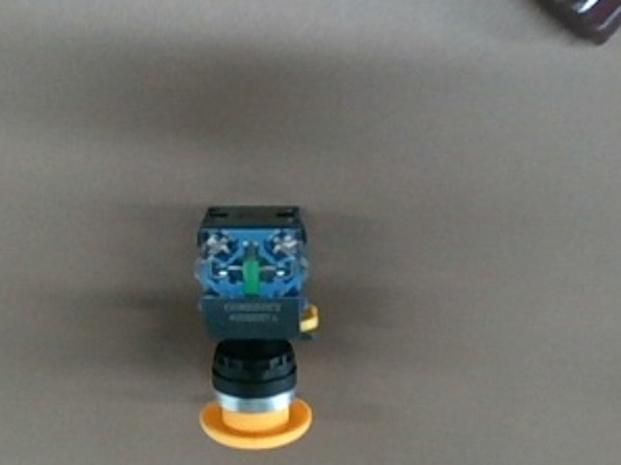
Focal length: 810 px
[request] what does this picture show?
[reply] it shows a push button switch with an orange-yellow head lying on a plain grey-brown surface, with a bit of a dark shiny object in the corner.
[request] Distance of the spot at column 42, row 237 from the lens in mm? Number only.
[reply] 283
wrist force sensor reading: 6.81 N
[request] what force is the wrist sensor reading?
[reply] the wrist sensor reads 6.81 N.
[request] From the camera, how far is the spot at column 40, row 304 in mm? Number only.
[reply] 290
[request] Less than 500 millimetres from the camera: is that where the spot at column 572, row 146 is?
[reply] Yes.
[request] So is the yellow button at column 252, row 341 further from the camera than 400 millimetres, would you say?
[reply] No.
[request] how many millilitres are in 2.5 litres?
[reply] there are 2500 millilitres in 2.5 litres.
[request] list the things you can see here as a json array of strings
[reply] ["push button switch with an orange-yellow mushroom head", "dark shiny object partly in view", "plain grey-brown surface"]
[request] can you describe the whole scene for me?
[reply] a push button switch with an orange-yellow mushroom head lies on its side on a plain grey-brown surface. its body is black and blue with a green piece in the middle, and a small yellow tab sticks out of one side. part of a dark, shiny object shows in the top right corner.
